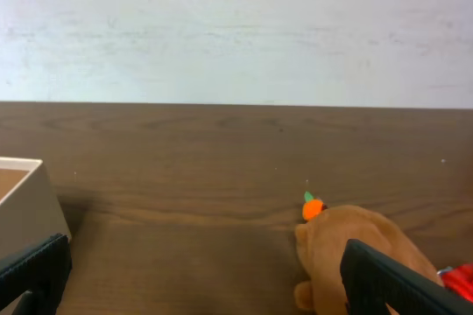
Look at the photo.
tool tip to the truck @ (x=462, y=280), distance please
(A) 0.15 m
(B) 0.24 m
B
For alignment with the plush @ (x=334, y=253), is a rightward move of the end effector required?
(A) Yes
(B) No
A
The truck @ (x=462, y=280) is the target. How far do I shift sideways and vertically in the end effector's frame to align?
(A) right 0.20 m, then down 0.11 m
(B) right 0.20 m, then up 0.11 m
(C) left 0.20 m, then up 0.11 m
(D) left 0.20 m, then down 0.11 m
A
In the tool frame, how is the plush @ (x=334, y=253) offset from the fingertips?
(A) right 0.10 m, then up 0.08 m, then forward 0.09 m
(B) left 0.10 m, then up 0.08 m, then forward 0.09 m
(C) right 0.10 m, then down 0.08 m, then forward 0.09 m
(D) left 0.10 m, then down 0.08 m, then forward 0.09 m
C
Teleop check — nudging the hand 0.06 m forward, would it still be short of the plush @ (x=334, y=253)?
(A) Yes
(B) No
A
